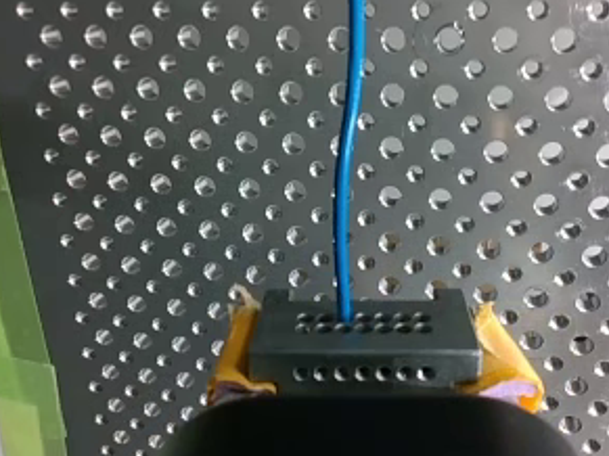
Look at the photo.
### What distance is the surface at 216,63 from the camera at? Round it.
10 in

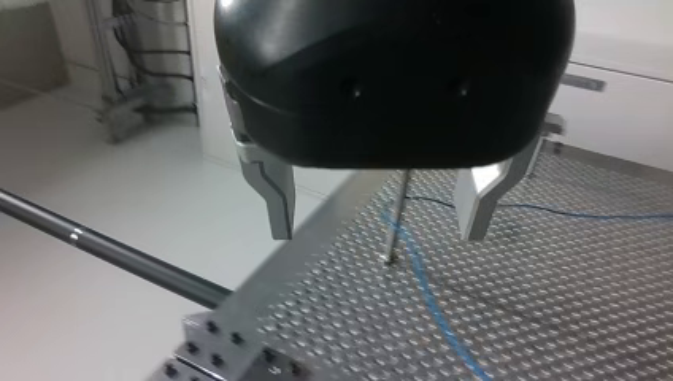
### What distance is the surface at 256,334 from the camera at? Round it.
20 in

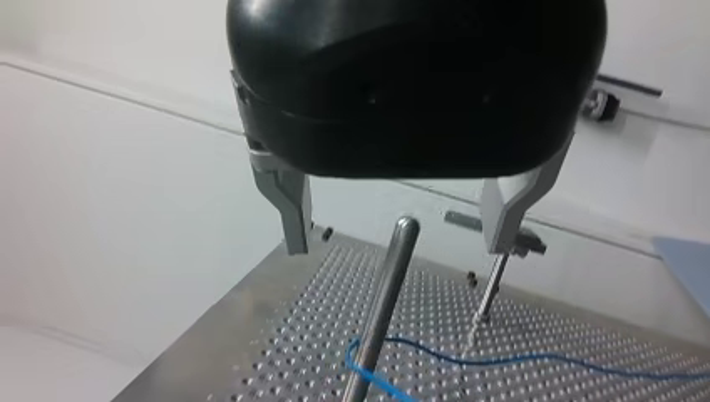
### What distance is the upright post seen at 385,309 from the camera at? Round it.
10 in

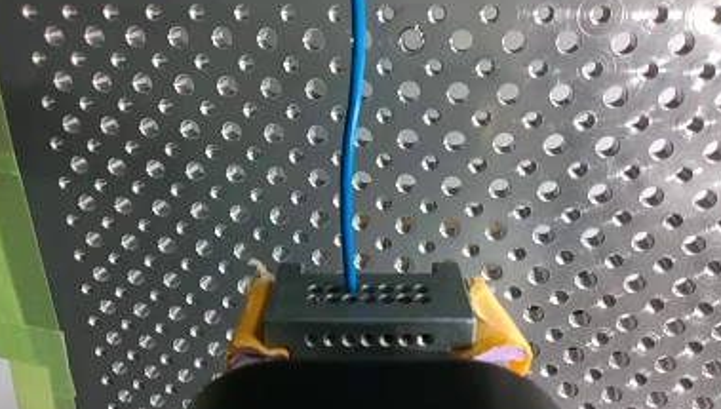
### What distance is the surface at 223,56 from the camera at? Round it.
10 in

